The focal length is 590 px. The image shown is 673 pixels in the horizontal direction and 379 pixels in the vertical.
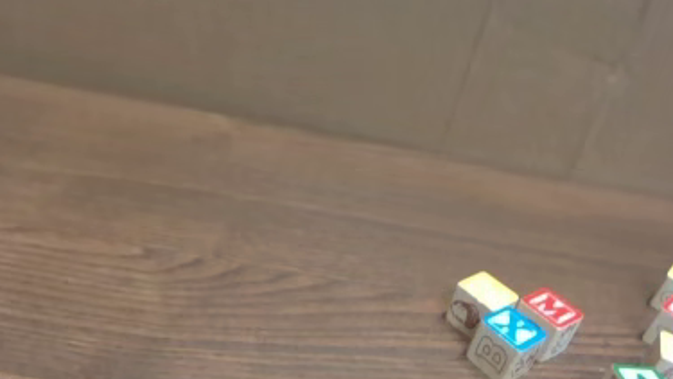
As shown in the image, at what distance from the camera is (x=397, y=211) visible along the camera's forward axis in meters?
0.51

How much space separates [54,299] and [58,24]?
14.15 inches

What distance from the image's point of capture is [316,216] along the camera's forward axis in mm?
474

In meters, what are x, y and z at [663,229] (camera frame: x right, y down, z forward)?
(0.324, 0.040, 0.598)

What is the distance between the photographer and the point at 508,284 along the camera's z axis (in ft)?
1.47

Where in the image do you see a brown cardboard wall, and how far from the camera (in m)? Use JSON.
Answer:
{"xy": [264, 8], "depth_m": 0.570}

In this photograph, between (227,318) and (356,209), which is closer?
(227,318)

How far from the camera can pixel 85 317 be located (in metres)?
0.32

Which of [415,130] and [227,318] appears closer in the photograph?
[227,318]

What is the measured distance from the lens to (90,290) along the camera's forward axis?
0.34m

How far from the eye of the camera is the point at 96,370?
0.29 meters

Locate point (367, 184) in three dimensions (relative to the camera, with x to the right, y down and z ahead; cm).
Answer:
(2.7, -0.5, 54.2)

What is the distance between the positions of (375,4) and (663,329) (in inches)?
14.49

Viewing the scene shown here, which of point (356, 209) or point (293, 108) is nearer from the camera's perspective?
point (356, 209)

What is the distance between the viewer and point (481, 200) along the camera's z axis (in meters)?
0.56

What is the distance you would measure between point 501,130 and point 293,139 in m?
0.22

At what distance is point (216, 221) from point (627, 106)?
449 mm

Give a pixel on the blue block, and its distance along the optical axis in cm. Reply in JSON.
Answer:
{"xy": [508, 338], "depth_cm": 34.2}

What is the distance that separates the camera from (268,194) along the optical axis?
1.596ft
